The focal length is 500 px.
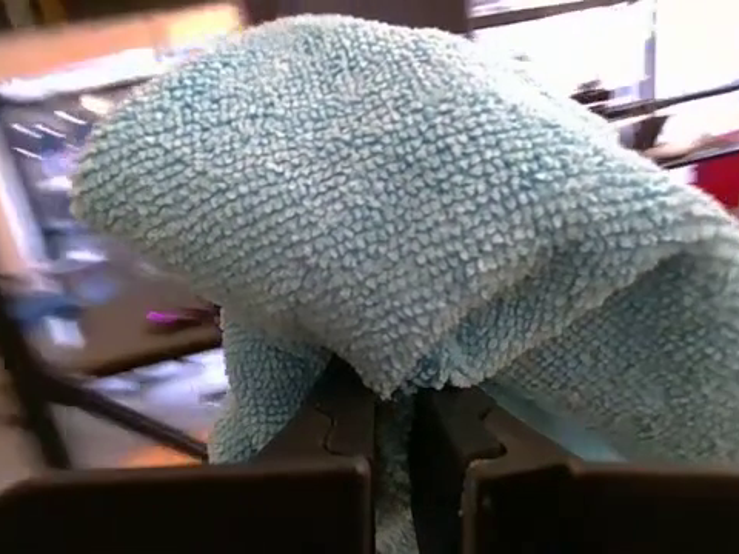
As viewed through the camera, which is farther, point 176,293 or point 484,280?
point 176,293

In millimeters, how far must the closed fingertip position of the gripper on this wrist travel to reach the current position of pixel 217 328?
1039

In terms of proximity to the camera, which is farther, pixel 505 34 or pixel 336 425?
pixel 505 34

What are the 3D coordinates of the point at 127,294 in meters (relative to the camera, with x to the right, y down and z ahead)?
(-0.693, 0.051, 1.391)

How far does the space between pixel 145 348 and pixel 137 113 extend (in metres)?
1.065

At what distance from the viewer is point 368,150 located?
0.085m

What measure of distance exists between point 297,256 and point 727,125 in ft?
16.315

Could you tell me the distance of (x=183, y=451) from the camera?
630 mm

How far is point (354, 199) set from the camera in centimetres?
8.3

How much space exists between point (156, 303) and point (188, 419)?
1352mm

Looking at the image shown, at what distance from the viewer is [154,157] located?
81mm

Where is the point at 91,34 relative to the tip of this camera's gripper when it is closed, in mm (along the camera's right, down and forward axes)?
(-1758, -1547, 2928)

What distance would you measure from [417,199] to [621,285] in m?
0.036

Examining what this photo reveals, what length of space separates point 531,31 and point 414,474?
160.58 inches

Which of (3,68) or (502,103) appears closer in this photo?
(502,103)

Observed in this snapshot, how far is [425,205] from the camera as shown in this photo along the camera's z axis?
0.083m

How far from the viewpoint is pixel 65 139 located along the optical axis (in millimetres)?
3172

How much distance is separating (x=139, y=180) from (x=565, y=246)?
0.071 meters

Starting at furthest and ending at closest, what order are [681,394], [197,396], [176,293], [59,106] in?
[59,106] > [197,396] > [176,293] > [681,394]

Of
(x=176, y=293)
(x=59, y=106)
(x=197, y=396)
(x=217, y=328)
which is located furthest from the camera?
(x=59, y=106)

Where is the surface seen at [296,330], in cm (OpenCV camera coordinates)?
(-1.3, 0.9, 8.6)

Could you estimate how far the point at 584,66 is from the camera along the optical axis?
3.729 metres

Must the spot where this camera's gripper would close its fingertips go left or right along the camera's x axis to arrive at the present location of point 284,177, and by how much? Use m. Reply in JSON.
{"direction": "left", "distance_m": 0.020}

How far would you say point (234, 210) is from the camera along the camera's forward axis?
0.264 ft

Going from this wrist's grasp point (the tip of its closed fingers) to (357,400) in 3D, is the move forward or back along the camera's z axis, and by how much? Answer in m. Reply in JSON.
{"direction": "back", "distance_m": 0.034}

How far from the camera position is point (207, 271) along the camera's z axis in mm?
83

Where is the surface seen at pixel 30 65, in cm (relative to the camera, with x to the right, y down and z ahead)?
(-213.1, -132.9, 300.3)
